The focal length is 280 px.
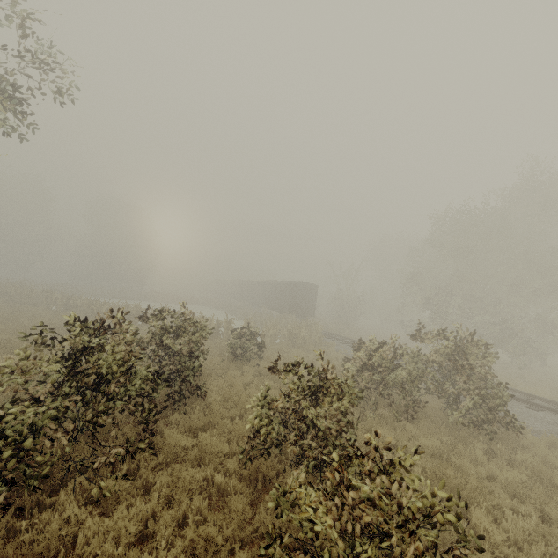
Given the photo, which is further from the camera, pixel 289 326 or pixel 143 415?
pixel 289 326

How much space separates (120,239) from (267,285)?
109ft

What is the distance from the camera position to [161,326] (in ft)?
29.1

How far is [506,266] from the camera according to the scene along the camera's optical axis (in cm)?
2226

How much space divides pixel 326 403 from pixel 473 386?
22.4 feet

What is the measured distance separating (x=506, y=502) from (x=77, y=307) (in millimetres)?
28724

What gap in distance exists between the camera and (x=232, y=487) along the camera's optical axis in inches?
211

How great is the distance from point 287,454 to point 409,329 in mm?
27418

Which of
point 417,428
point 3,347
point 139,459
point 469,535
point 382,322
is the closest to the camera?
point 469,535

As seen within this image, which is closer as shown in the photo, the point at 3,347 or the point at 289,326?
the point at 3,347

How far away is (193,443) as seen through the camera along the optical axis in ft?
20.8

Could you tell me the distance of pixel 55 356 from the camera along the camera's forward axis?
5.82 m

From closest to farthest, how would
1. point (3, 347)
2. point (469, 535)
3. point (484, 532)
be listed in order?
1. point (469, 535)
2. point (484, 532)
3. point (3, 347)

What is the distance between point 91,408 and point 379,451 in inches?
189

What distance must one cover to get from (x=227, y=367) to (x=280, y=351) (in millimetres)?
5963

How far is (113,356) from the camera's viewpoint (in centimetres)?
498

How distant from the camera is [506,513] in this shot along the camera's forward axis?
5543mm

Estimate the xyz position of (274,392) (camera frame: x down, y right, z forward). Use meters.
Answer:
(4.01, -0.17, 9.92)

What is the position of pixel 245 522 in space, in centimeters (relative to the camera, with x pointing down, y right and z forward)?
(388, -54, 448)

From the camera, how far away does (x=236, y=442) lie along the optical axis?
23.1 feet

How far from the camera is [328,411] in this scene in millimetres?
5406

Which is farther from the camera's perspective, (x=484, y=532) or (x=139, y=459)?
(x=139, y=459)
